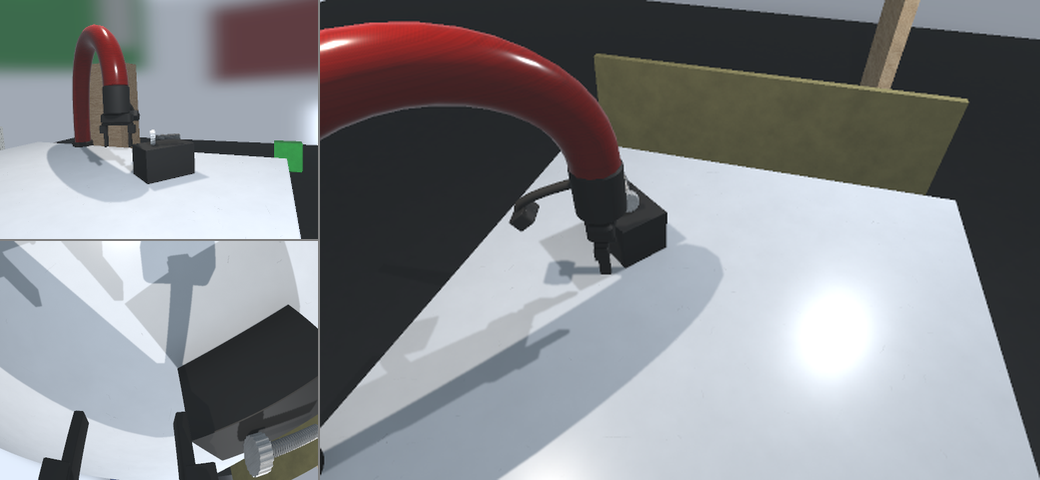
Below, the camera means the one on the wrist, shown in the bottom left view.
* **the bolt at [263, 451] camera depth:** 0.107 meters
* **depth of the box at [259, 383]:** 0.121 meters
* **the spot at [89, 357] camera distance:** 0.174 meters
